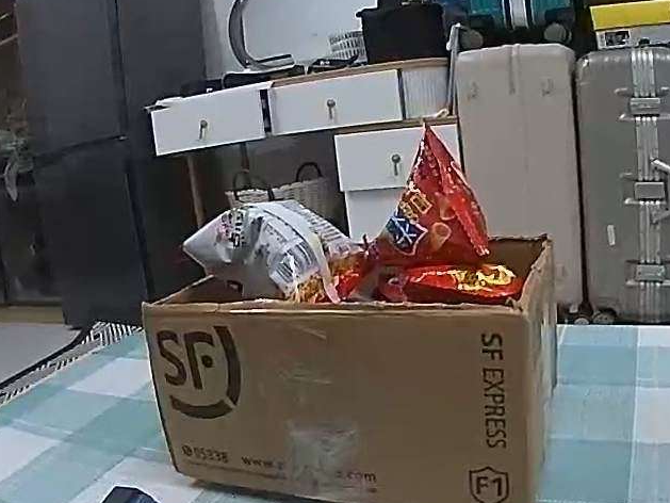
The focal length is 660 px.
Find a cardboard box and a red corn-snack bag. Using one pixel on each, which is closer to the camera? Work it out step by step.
Cardboard box: at (393, 406), depth: about 32.4 cm
Red corn-snack bag: at (435, 224), depth: about 36.2 cm
Comparison: 32.4 < 36.2
Closer: cardboard box
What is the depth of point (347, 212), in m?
2.120
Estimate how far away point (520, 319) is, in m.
0.292
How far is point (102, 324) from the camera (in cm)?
248.9
